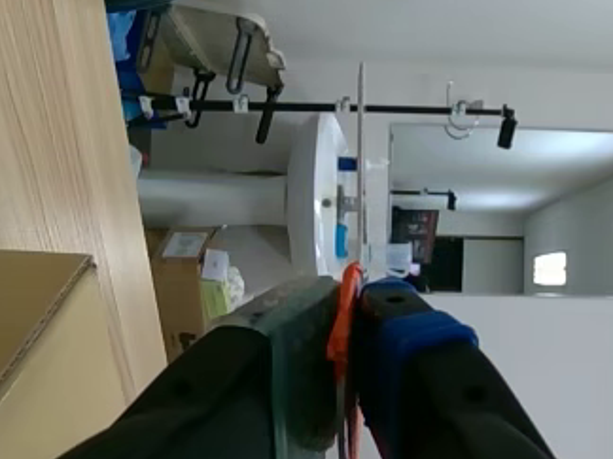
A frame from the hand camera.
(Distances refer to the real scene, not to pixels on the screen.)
The vector from the spot at (526, 280) to the spot at (392, 155) has a length of 0.71 m.
Looking at the spot at (532, 203) and the spot at (265, 191), what sits nearer the lens is the spot at (265, 191).
The spot at (574, 34) and the spot at (265, 191) are 1.05 m apart.
Comparing the spot at (598, 208) with the spot at (4, 127), the nearer to the camera is the spot at (4, 127).
Of the two, the spot at (574, 34) and the spot at (526, 280), the one nearest the camera is the spot at (574, 34).
Relative to the camera, the spot at (392, 155) sits at a depth of 2.68 m.
